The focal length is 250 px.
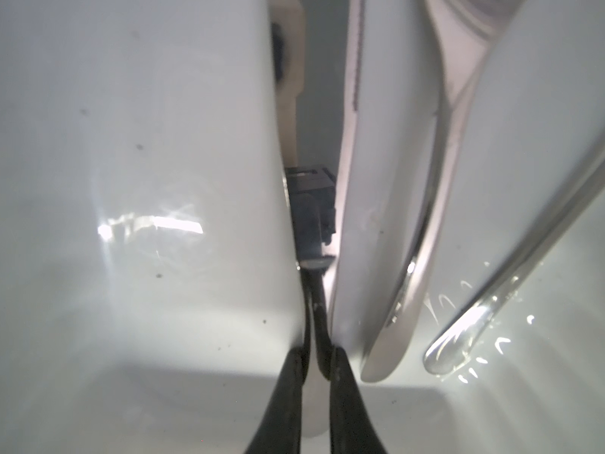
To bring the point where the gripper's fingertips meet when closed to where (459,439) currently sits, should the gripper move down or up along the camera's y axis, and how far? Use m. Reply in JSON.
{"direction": "down", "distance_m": 0.042}

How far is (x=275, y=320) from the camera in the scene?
85mm

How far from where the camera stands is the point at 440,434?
0.120 meters

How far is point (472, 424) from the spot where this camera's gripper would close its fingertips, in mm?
82

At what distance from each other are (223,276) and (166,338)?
0.118 feet

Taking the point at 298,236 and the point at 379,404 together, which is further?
the point at 379,404

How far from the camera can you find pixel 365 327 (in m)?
0.090

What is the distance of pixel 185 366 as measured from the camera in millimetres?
100

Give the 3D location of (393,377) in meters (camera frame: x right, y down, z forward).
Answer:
(0.039, 0.060, 0.109)

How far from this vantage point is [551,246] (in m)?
0.074

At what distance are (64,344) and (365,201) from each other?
0.102 meters

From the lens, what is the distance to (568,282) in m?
0.081

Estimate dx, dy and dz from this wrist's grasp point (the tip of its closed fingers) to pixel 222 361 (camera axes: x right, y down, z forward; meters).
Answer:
(-0.033, 0.000, 0.003)

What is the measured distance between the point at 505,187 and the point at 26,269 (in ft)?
0.401

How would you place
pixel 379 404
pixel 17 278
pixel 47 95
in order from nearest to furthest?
pixel 47 95, pixel 17 278, pixel 379 404

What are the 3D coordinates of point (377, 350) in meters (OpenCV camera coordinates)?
(0.029, 0.044, 0.097)

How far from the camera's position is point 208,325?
0.284 feet

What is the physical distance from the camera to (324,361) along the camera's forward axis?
88 millimetres

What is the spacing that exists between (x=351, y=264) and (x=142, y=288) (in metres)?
0.061

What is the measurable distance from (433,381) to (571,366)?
0.050m

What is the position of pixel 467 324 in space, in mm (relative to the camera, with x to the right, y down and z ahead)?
(62, 34, 94)

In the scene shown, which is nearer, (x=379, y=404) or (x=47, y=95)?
(x=47, y=95)

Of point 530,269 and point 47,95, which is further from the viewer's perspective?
point 530,269

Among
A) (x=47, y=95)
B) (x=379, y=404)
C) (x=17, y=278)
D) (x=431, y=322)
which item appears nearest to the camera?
(x=47, y=95)

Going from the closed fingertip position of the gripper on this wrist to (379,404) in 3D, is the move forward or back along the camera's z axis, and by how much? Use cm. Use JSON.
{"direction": "forward", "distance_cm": 2.6}

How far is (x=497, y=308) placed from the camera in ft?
0.294
